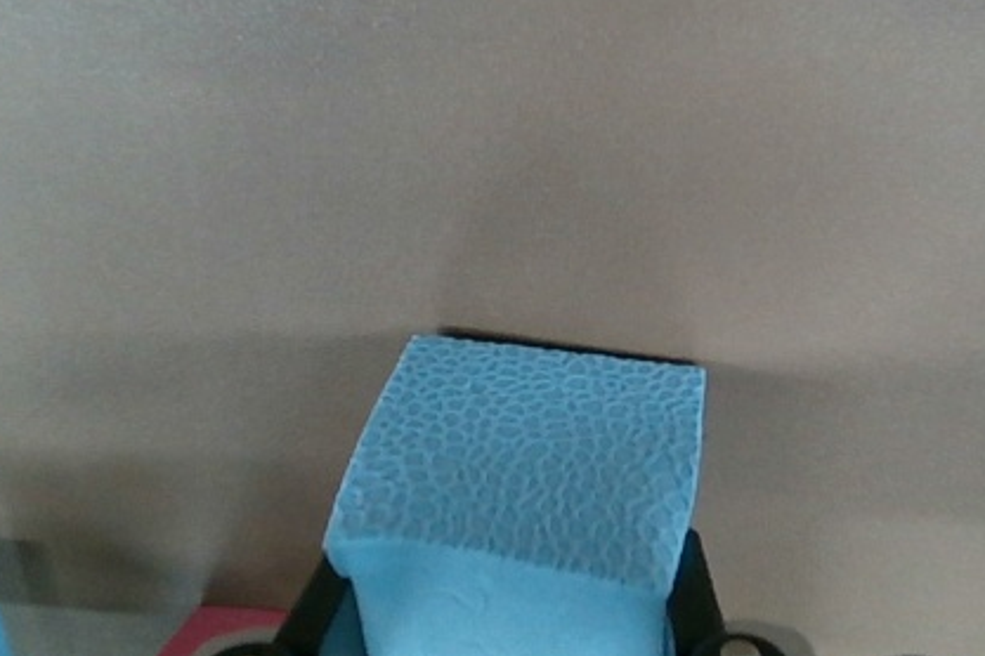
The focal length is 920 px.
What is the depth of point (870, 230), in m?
0.169
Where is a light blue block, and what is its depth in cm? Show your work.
Location: (513, 503)
Opposite edges: (329, 556), (664, 598)
Size in the image = √((664 - 329)² + (598 - 556)²) = 338 px
Real size ≈ 5.2 cm
Depth = focal length · real size / size in the image = 920 · 5.2 / 338 = 14.2 cm
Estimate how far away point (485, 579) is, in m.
0.138
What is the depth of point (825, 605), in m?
0.200
